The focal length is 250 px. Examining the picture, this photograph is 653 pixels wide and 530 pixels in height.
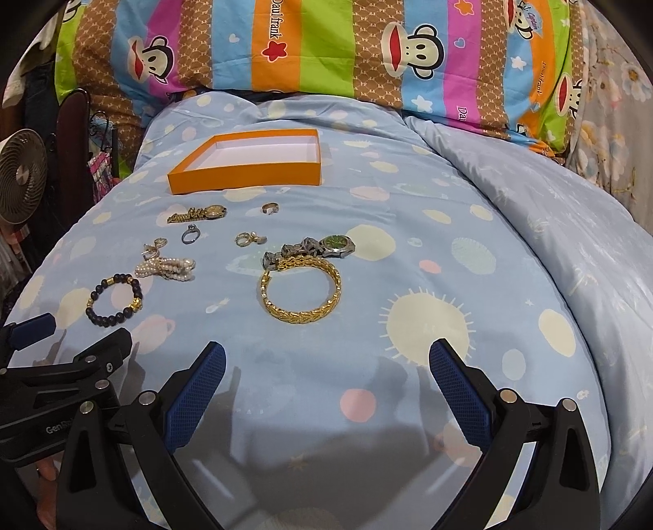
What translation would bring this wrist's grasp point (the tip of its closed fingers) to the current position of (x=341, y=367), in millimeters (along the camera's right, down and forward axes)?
(7, 16, 8)

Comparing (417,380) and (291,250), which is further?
(291,250)

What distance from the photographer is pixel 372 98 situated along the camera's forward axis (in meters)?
0.570

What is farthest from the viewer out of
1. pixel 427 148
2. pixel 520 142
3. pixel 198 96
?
pixel 520 142

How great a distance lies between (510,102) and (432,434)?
3.179ft

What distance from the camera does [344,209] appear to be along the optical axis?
25.6 centimetres

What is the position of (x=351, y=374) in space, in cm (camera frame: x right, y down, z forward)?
(1.3, 5.6, 13.4)

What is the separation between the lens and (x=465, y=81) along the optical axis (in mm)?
523

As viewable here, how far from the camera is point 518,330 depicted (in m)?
0.153

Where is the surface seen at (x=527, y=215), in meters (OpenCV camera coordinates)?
(0.249, -0.073, 0.237)

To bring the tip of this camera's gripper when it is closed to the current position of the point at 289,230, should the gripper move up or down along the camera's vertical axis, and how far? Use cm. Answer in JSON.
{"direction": "up", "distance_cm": 7.6}

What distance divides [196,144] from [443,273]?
56.8 centimetres

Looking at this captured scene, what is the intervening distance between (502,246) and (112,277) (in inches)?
15.77

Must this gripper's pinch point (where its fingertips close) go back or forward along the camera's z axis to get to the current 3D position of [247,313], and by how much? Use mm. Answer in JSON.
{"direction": "forward", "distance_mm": 31}

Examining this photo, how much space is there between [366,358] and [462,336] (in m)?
0.070

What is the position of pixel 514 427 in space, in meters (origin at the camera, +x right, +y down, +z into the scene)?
(0.055, 0.045, 0.049)

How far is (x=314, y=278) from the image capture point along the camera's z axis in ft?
0.613

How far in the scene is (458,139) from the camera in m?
0.470

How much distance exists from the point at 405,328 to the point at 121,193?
0.463 metres

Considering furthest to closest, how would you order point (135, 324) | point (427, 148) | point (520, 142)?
point (520, 142)
point (427, 148)
point (135, 324)

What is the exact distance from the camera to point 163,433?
0.176ft

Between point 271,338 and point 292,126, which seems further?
point 292,126

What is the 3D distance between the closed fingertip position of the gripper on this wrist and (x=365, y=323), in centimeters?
3.8

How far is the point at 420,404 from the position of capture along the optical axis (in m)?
0.120

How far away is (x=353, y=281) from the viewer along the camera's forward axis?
7.31 inches

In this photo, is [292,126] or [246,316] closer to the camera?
[246,316]

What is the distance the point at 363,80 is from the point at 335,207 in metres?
0.559
